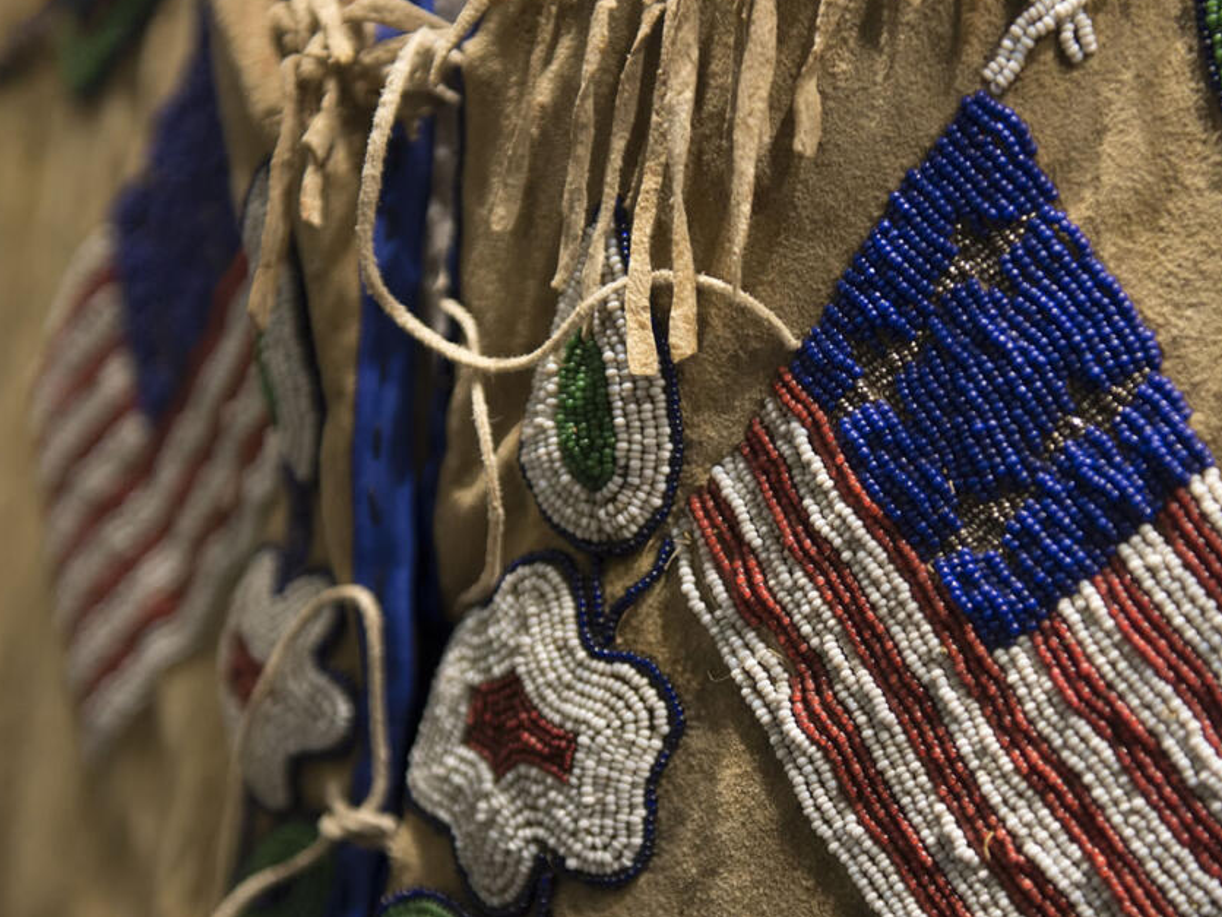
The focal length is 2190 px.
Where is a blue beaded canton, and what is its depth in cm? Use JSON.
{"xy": [996, 379], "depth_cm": 25.7}
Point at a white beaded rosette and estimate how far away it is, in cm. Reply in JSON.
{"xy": [540, 740], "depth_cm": 27.7}
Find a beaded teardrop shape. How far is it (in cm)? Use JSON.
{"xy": [601, 424], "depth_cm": 27.3}
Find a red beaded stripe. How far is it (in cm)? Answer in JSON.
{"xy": [990, 689], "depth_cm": 25.9}
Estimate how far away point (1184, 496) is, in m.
0.253
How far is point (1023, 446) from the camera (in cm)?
25.7
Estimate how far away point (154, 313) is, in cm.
35.3
